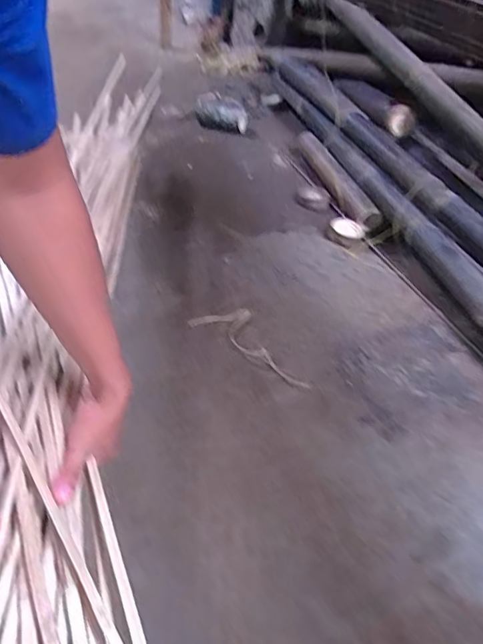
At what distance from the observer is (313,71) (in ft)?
5.220

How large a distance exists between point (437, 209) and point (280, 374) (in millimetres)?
561

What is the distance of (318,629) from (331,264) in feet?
2.514

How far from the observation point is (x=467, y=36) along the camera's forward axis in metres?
0.674

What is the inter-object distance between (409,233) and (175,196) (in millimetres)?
643

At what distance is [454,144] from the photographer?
1.204 m

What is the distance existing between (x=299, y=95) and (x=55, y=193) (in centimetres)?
144.3

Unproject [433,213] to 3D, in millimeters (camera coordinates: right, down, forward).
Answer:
(449, -254, 1061)

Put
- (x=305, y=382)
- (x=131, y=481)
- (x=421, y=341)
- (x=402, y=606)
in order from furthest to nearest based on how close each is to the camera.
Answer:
(x=421, y=341) → (x=305, y=382) → (x=131, y=481) → (x=402, y=606)

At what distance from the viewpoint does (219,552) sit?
2.123 ft

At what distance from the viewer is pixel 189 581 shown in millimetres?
620

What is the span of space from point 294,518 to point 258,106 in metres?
1.548

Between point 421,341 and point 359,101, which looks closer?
point 421,341

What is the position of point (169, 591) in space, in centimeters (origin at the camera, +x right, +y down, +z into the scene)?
(-9.8, 36.4, 61.2)

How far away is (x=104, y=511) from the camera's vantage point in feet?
1.593

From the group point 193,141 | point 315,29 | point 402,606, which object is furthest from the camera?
point 315,29

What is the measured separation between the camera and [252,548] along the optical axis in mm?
654

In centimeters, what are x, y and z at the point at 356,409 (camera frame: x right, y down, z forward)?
(20.9, 15.9, 82.3)

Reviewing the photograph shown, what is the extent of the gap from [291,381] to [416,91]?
3.178 feet

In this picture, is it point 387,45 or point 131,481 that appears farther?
point 387,45

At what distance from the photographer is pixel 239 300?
1008 mm

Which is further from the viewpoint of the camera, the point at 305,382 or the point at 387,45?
the point at 387,45

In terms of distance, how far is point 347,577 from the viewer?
2.076ft
